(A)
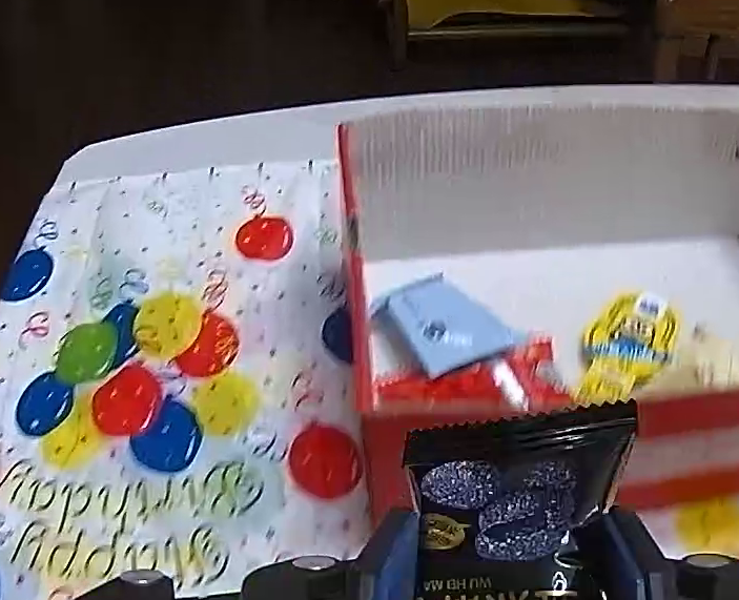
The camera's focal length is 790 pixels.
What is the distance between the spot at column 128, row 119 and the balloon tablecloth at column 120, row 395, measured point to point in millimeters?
They're about 1803 millimeters apart.
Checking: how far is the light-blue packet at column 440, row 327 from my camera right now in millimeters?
Roughly 437 millimeters.
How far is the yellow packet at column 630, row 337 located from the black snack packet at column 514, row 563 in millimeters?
About 334 millimeters, straight-line.
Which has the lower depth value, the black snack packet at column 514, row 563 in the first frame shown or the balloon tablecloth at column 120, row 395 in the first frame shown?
The nearer one is the black snack packet.
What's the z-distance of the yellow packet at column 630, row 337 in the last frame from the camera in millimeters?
Maybe 445 millimeters.
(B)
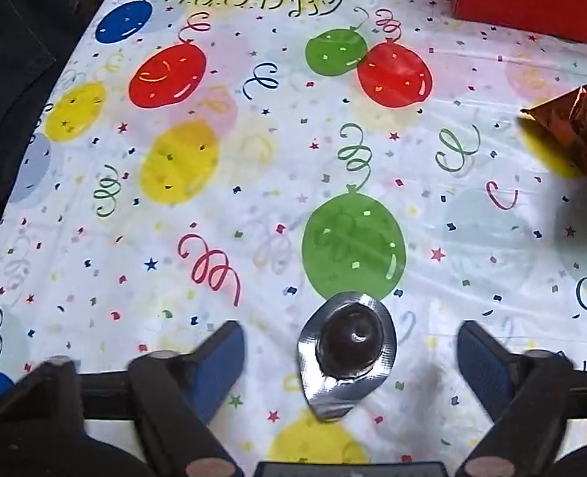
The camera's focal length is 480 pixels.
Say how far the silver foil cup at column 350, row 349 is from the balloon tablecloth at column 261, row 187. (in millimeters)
Close to 86 millimeters.
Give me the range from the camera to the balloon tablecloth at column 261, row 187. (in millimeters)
Roughly 218 millimeters from the viewpoint.
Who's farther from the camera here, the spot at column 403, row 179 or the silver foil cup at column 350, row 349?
The farther one is the spot at column 403, row 179.
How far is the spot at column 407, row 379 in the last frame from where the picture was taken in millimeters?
Depth: 175 millimeters.
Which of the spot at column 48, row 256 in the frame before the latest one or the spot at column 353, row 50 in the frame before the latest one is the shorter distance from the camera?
the spot at column 48, row 256 in the frame before the latest one
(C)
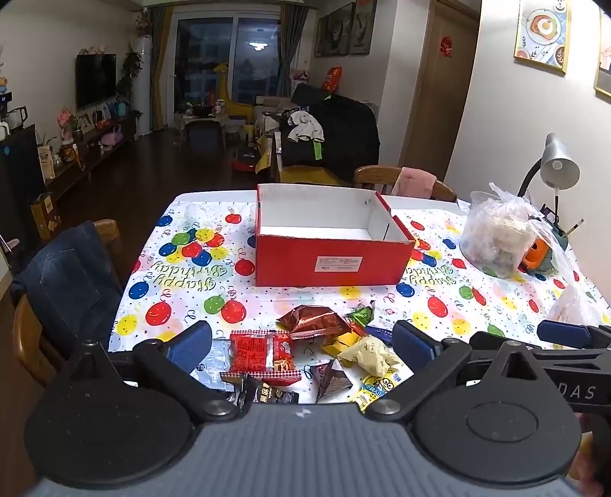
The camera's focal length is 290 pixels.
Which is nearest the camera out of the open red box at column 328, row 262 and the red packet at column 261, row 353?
The red packet is nearer.
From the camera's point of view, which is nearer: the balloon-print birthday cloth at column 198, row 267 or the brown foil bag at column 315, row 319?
The brown foil bag is closer to the camera.
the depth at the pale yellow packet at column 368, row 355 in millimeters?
Approximately 362 millimeters.
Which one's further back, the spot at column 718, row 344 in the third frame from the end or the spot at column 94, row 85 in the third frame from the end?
It's the spot at column 94, row 85 in the third frame from the end.
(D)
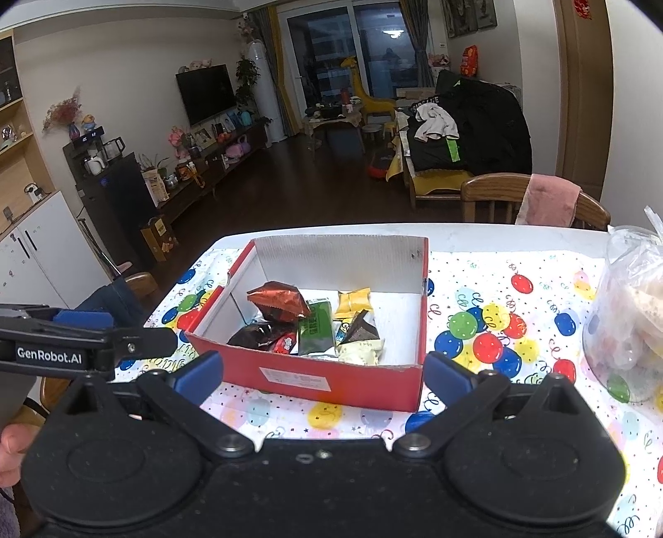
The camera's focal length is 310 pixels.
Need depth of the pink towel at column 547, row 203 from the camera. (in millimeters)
657 millimeters from the camera.
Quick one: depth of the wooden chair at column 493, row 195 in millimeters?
Around 739 millimeters.
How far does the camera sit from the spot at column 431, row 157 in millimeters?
About 1741 millimeters.
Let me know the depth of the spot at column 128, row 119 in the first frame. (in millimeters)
The depth is 2077 millimeters.
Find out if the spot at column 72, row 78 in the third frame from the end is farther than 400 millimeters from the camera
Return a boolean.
false
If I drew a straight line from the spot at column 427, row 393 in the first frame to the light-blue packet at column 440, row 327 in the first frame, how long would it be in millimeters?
Looks like 42 millimeters.
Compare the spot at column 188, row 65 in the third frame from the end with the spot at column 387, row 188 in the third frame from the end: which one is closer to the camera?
The spot at column 387, row 188 in the third frame from the end is in front.
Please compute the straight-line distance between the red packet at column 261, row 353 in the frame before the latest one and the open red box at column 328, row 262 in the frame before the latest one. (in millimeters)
approx 203 millimeters
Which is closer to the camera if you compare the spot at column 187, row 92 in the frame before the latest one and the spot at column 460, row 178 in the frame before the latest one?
The spot at column 460, row 178 in the frame before the latest one, I think.
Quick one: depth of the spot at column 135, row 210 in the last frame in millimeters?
Roughly 2094 millimeters from the viewpoint.
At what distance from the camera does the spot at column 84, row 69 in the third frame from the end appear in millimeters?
I'd estimate 267 millimeters.
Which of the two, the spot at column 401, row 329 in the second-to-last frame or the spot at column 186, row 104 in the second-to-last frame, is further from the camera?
The spot at column 186, row 104 in the second-to-last frame is the farther one.
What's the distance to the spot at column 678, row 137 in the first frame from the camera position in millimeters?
The spot at column 678, row 137 in the first frame sits about 464 millimeters away.
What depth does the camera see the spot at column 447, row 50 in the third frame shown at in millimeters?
About 1871 millimeters from the camera.
